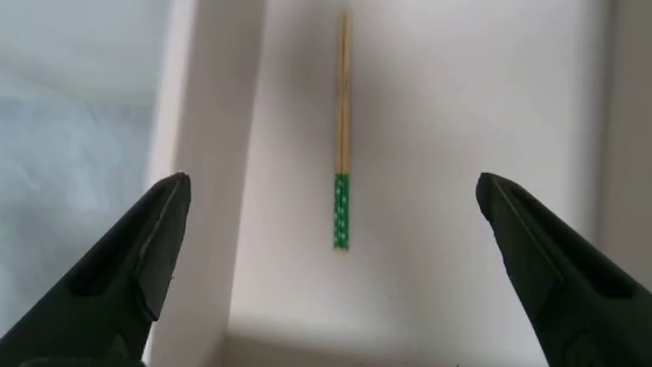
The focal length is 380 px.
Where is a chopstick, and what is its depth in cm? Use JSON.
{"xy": [345, 30], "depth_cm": 37.9}
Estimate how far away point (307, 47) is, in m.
0.387
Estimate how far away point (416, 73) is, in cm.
37.4
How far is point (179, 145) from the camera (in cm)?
26.7
